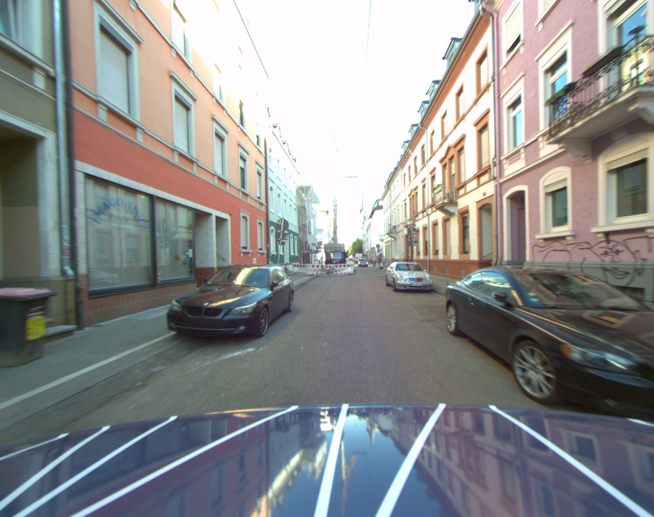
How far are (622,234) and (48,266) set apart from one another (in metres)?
11.8

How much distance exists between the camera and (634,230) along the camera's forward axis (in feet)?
18.1

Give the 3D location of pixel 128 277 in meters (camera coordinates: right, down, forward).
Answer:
(-5.27, 0.51, 8.06)

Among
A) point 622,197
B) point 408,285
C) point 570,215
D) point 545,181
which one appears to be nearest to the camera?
point 622,197

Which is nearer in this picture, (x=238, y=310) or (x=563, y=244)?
(x=238, y=310)

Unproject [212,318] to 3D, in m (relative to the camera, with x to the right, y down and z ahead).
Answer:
(-2.04, 1.08, 5.33)

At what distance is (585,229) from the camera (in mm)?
6909

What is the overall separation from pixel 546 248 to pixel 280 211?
19781 millimetres

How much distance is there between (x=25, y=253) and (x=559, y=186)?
12.7 metres

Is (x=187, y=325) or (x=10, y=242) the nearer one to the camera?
(x=187, y=325)

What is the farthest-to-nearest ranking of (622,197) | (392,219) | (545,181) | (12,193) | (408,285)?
(392,219) → (408,285) → (545,181) → (622,197) → (12,193)

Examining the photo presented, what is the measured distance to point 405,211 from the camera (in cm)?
3113

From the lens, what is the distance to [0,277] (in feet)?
19.3

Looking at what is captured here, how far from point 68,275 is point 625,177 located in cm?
1247

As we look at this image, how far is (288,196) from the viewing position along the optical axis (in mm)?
26999

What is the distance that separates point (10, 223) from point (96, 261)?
1586 millimetres

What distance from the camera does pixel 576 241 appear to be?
7.25 metres

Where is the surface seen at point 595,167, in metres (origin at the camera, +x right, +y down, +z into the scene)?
(6.65, -2.25, 6.63)

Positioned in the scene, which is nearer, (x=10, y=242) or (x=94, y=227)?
(x=10, y=242)

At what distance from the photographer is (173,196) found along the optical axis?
9.83m

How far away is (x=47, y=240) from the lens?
19.3 ft

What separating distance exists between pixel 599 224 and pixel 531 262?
9.16 ft

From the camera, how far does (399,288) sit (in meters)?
12.5
